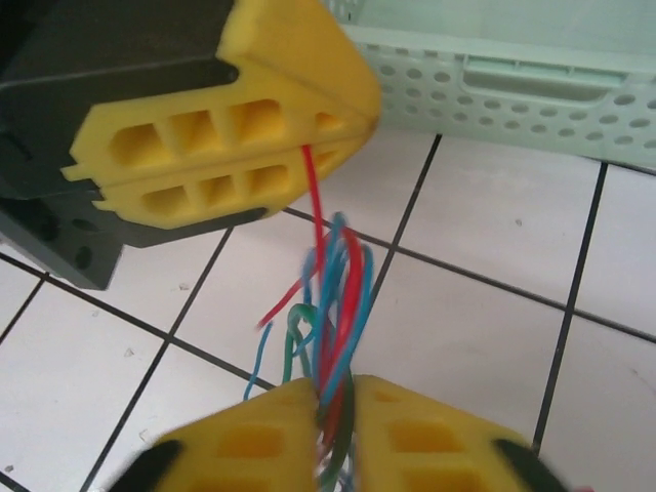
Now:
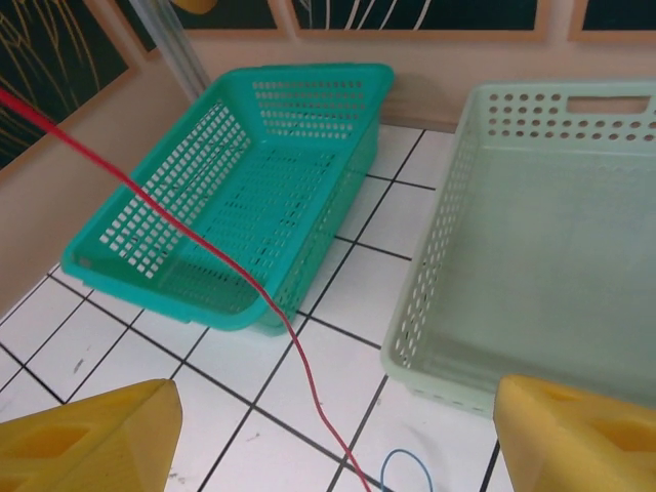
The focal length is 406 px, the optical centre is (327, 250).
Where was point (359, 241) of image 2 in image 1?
out of view
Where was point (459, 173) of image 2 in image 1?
out of view
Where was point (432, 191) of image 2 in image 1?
out of view
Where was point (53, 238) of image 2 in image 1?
out of view
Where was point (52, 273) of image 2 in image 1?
out of view
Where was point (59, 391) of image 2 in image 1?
out of view
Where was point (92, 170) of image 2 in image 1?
out of view
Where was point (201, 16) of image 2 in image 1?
out of view
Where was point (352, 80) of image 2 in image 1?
out of view
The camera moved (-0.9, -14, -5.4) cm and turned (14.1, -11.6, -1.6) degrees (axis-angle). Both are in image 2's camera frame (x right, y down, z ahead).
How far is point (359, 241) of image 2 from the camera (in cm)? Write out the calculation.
Same point in image 1: out of view, so can't triangulate
Estimated depth ≈ 45.4 cm
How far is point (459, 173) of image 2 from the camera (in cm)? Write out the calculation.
Same point in image 1: out of view, so can't triangulate
Estimated depth ≈ 40.4 cm
